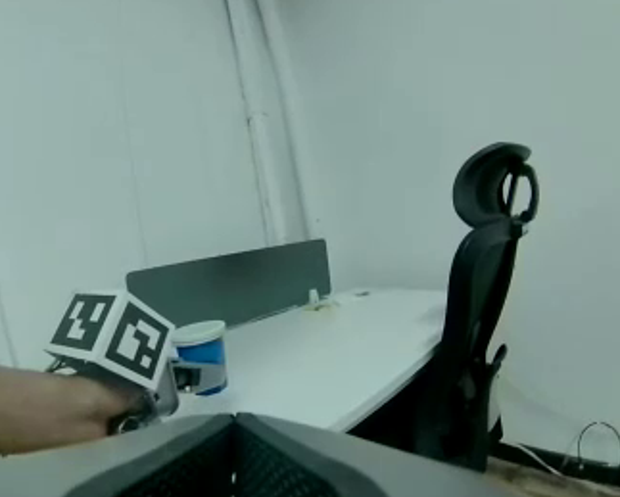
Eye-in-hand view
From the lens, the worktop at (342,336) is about 76.2 cm away.
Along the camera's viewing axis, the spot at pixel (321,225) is 131.5 cm out.
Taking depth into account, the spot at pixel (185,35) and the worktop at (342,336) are 131.3 cm apart.
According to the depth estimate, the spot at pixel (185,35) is 102.4 cm from the camera.
